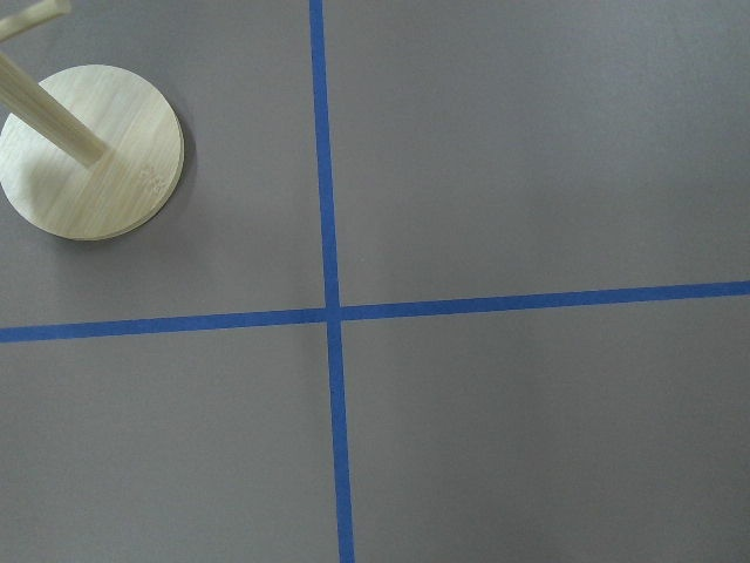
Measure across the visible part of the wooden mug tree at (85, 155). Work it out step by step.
True size: about 12.6 cm
Edge pixels: (76, 238), (96, 64)
Apparent size = sqrt((96 - 76)^2 + (238 - 64)^2) = 175 px
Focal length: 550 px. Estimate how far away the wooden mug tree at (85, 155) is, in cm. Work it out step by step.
Distance = focal length * true size / apparent size = 550 * 12.6 / 175 = 39.6 cm
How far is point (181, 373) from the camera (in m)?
0.377
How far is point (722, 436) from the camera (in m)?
0.383
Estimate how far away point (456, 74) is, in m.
0.411
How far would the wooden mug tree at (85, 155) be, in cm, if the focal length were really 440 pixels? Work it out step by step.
Distance = focal length * true size / apparent size = 440 * 12.6 / 175 = 31.7 cm
